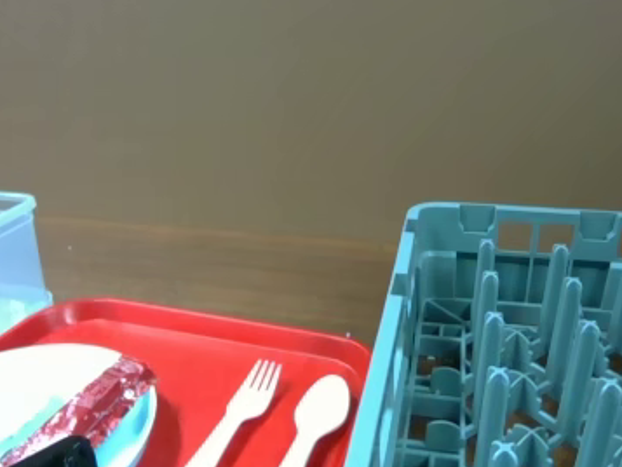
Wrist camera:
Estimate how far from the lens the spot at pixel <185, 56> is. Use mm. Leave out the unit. 614
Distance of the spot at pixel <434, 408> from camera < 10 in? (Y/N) N
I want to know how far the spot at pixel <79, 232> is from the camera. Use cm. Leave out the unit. 70.2
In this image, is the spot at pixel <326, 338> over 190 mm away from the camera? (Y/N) Y
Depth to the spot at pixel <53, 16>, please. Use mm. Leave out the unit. 642
